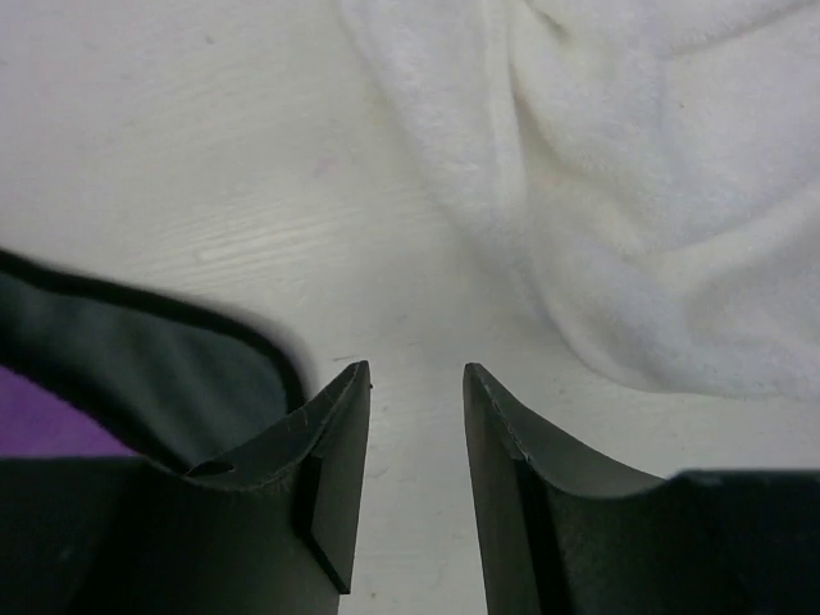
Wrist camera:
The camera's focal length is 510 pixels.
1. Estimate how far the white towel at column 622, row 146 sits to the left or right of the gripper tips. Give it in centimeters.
Right 7.9 cm.
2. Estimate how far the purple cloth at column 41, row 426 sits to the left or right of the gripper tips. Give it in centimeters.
Left 19.3 cm.
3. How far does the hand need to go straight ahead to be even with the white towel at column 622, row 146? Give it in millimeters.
92 mm.
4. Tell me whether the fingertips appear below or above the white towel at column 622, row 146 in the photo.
Below.
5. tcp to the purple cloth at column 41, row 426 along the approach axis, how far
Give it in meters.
0.038 m.
